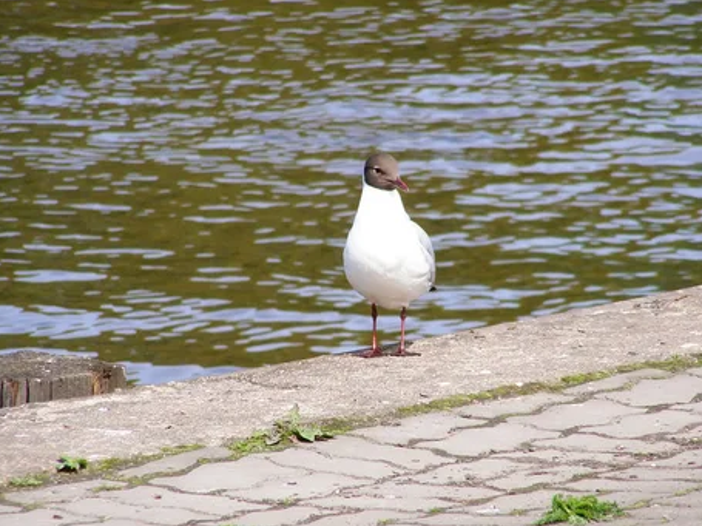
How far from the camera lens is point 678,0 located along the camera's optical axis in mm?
43412

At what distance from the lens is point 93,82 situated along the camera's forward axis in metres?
35.9

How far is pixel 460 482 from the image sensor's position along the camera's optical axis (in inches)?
433

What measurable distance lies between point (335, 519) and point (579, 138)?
67.0ft

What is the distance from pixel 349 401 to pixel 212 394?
2.40ft

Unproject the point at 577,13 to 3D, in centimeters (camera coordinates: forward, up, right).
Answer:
(4174, 342, 310)

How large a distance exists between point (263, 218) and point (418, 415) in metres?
13.4

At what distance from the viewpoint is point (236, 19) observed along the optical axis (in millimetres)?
41704

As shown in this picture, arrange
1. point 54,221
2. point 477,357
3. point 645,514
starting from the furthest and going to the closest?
point 54,221
point 477,357
point 645,514

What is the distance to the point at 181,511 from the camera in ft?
34.5

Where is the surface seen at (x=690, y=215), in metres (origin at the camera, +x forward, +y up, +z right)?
(25.80, 0.40, 2.87)

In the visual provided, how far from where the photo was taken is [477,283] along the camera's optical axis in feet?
75.3

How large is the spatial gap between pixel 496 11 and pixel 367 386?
29146mm

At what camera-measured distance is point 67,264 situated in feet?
77.9

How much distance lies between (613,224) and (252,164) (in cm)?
504

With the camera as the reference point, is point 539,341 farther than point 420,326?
No

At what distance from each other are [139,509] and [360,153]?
62.7 ft

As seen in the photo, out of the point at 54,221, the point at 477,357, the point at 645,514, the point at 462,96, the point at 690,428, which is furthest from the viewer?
the point at 462,96

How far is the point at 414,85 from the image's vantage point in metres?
35.1

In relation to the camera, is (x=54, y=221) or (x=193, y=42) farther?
(x=193, y=42)

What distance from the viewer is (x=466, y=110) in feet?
108

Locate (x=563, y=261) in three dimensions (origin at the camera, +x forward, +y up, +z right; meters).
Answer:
(23.51, 0.01, 1.64)
